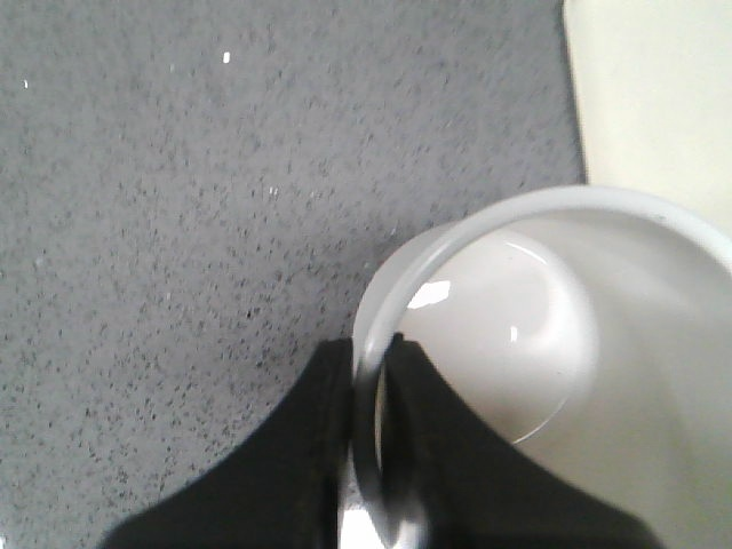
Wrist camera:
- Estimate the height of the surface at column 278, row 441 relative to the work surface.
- Its height is 23.2 centimetres.
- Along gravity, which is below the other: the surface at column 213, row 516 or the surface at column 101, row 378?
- The surface at column 101, row 378 is lower.
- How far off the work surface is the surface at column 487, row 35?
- Its height is 0.0 centimetres.
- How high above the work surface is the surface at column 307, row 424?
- Its height is 22.8 centimetres.
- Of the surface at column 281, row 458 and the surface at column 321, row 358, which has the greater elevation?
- It's the surface at column 281, row 458.
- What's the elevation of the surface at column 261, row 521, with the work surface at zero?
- Its height is 25.1 centimetres.
